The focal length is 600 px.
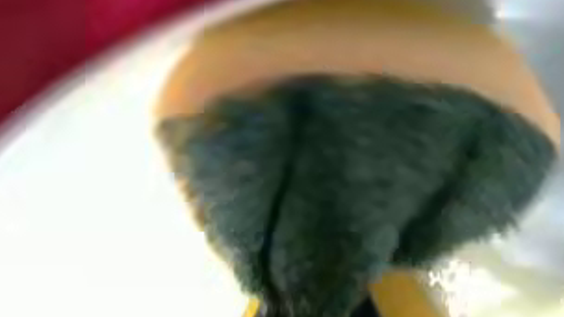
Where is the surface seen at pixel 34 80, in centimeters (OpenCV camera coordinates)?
(-4.0, -1.3, 10.0)

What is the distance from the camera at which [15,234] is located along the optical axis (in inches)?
4.52

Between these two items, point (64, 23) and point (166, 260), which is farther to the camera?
point (166, 260)

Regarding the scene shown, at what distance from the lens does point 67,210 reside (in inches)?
4.44

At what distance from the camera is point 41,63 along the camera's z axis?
0.098m

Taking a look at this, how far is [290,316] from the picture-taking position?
7.8 centimetres

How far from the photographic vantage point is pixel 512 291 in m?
0.127

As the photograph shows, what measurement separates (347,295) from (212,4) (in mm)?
49

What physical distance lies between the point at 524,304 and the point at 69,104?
9.9cm

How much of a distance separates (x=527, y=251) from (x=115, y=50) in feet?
0.290

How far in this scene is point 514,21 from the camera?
10.1 cm

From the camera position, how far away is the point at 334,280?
0.081 metres

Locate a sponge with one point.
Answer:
(351, 175)

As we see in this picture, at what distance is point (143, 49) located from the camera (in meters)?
0.097

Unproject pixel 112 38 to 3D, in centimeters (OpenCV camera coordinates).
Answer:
(-2.7, -1.9, 9.7)
